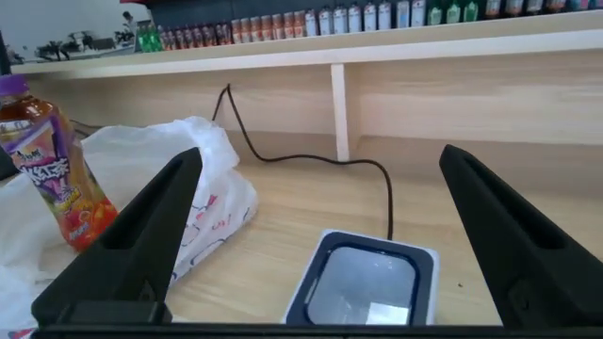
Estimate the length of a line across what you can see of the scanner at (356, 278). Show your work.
Physical size: about 9.3 cm
Opposite edges: (303, 278), (438, 279)
Size in the image = sqrt((438 - 303)^2 + (279 - 278)^2) = 135 px
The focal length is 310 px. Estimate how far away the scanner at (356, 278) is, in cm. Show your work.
Distance from the camera = focal length * physical size / size in the image = 310 * 9.3 / 135 = 21.4 cm
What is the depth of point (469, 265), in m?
0.297
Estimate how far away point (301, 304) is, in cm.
20.9
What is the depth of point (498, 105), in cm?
44.9
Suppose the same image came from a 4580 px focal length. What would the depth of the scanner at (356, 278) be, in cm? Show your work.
Distance from the camera = focal length * physical size / size in the image = 4580 * 9.3 / 135 = 315.5 cm
